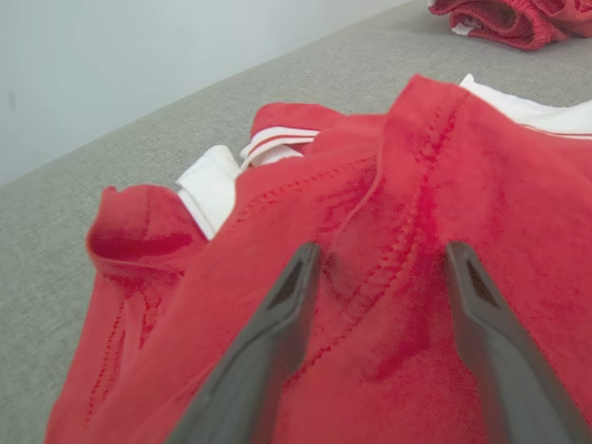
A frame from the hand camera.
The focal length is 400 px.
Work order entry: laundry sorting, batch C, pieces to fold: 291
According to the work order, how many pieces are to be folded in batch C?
291 pieces

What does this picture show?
Two gripper fingers reach over a crumpled red item with white trim on a grey surface, with another red bundle farther back.

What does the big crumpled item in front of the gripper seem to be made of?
Fabric

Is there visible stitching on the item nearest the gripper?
Yes, lines of stitching run along its seams.

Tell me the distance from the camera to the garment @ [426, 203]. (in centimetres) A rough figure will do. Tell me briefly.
The garment @ [426, 203] sits 11 cm from the camera.

